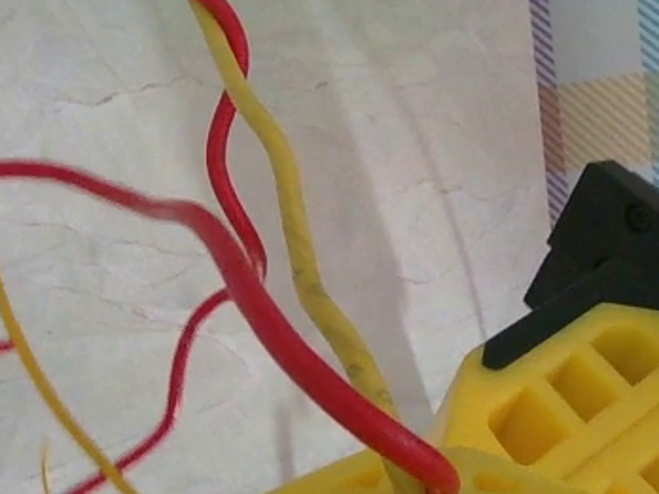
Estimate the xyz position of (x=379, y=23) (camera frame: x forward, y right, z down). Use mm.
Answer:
(469, 32, -143)

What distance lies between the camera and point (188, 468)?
352 mm

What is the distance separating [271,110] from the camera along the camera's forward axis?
0.395m

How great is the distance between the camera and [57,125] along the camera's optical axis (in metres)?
0.305

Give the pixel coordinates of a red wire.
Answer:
(222,175)

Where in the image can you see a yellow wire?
(298,250)

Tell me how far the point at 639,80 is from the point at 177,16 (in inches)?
19.30

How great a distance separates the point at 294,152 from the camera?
40.8cm

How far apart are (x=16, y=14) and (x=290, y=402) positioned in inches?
8.88

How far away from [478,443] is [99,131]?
24.9 centimetres

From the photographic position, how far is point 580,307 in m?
0.129

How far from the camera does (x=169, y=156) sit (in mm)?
344

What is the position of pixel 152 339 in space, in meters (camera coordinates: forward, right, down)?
(0.338, -0.076, 0.040)

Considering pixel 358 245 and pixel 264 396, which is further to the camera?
pixel 358 245

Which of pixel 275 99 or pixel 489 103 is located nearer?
pixel 275 99

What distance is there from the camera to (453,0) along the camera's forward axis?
541mm

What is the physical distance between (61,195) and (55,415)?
0.278ft

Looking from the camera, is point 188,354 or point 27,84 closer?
point 27,84

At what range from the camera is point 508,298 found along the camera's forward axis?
600 millimetres
